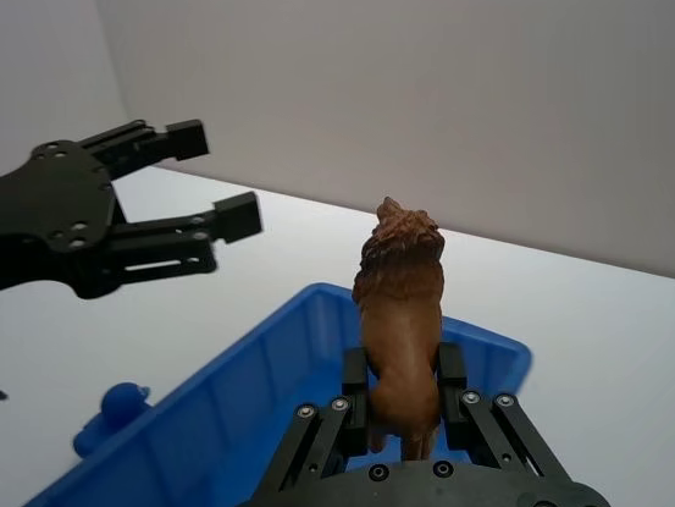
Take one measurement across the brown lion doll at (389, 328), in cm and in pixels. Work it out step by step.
Physical size ≈ 2.8 cm
Endpoints: (361, 327), (441, 330)
Apparent size = √((441 − 361)² + (330 − 327)²) = 80 px
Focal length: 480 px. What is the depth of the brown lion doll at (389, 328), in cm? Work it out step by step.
Depth = focal length × physical size / apparent size = 480 × 2.8 / 80 = 16.8 cm
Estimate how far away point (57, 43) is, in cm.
72.2
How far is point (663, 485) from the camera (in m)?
0.300
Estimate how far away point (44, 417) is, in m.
0.376
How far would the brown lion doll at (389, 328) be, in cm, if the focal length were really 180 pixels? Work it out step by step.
Depth = focal length × physical size / apparent size = 180 × 2.8 / 80 = 6.3 cm
